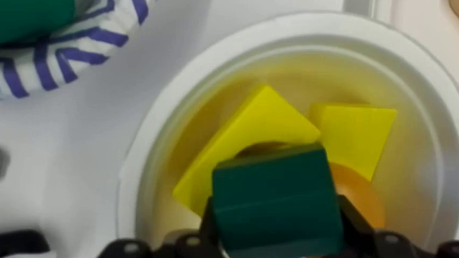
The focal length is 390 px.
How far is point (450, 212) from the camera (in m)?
0.179
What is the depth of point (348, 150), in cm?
16.9
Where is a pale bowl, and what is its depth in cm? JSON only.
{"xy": [311, 26], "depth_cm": 14.0}
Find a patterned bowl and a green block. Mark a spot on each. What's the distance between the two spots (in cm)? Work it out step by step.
Patterned bowl: at (33, 72), depth ≈ 14.8 cm
Green block: at (276, 204), depth ≈ 13.9 cm
Difference across the image ≈ 10.3 cm
Depth difference = 14.8 - 13.9 = 0.9 cm
Total distance = sqrt(difference across the image^2 + depth difference^2) = sqrt(10.3^2 + 0.9^2) = 10.3 cm
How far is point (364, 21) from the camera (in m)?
0.141
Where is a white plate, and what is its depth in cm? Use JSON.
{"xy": [431, 22], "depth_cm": 21.4}
